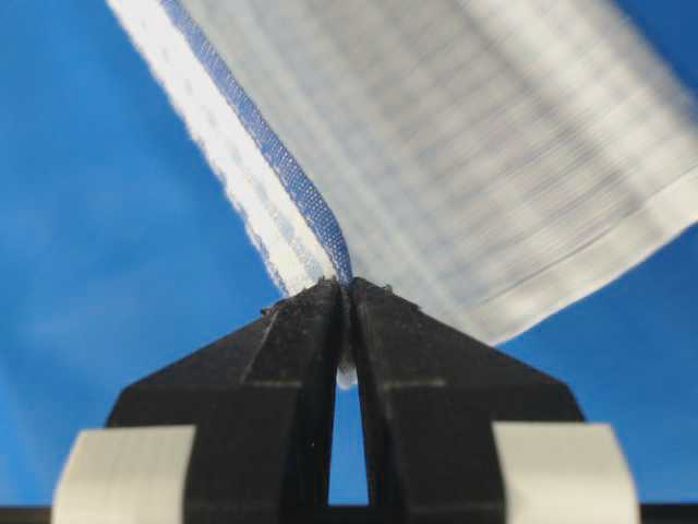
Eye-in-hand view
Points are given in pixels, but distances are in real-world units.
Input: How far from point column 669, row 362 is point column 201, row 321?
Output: 171 mm
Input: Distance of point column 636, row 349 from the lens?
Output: 243 mm
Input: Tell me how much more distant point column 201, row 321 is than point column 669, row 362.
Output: 41 mm
